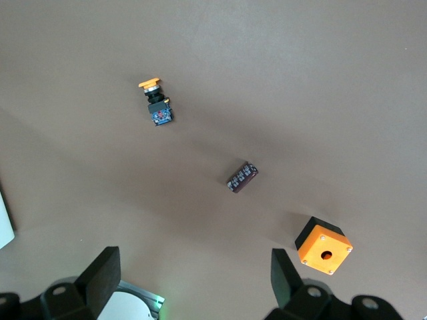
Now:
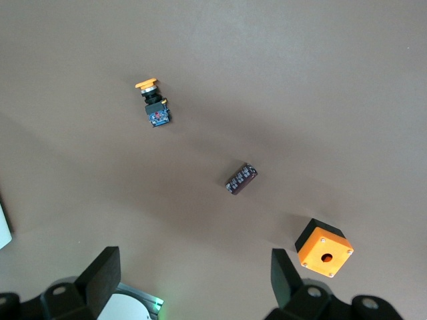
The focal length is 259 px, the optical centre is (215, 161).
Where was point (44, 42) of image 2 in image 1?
[49, 42]
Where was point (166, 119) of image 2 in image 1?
[168, 117]
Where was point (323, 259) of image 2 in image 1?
[322, 257]
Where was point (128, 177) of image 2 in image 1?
[130, 175]
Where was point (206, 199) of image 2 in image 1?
[207, 197]
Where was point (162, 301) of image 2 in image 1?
[163, 299]
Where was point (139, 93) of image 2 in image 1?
[142, 92]
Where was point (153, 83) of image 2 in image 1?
[156, 82]
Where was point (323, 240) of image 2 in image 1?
[323, 237]
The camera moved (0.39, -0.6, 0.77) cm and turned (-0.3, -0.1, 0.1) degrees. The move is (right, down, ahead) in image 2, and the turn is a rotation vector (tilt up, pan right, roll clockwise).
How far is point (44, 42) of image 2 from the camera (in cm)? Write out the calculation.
Same point in image 1: (49, 42)
Lens distortion: small
With the camera's turn undone = (49, 42) rotated by (0.3, 0.1, -0.1) degrees = (49, 41)
Shift in x = 49 - 44 = 5 px, too small to triangulate
Depth ≈ 45.5 cm
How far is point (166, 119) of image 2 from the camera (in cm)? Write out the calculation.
Same point in image 1: (168, 117)
Lens distortion: small
With the camera's turn undone = (168, 117) rotated by (0.3, 0.1, -0.1) degrees = (168, 116)
Shift in y = 116 - 119 = -3 px, too small to triangulate
Depth ≈ 46.1 cm
